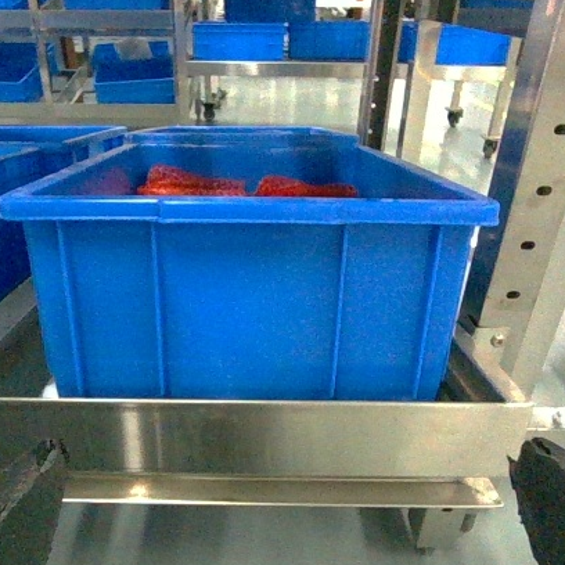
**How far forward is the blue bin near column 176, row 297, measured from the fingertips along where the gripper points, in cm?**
29.1

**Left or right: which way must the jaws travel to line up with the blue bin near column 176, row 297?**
left

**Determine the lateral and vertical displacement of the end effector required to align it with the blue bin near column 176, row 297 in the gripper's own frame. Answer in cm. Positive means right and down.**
[-5.7, 11.5]

